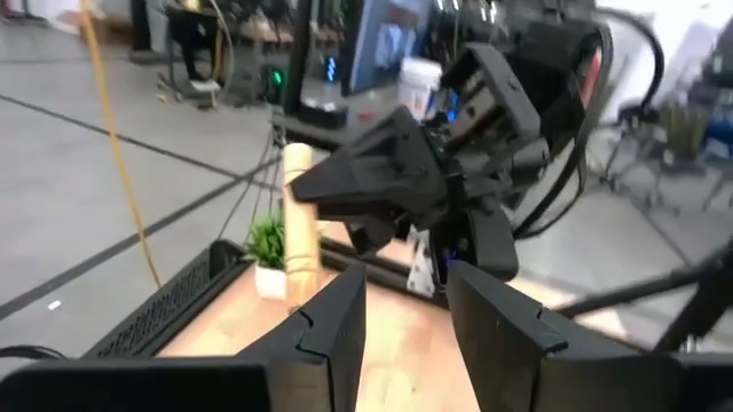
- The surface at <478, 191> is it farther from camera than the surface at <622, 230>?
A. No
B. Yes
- A.
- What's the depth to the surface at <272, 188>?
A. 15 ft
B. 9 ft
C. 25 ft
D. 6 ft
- B.
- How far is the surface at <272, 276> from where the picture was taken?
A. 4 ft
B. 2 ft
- B.
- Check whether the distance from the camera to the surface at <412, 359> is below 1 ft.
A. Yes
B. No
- B.
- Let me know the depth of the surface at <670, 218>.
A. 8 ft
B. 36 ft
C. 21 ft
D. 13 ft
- D.
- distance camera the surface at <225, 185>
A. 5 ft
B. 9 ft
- B.
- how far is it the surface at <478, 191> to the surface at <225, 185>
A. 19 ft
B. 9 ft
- B.
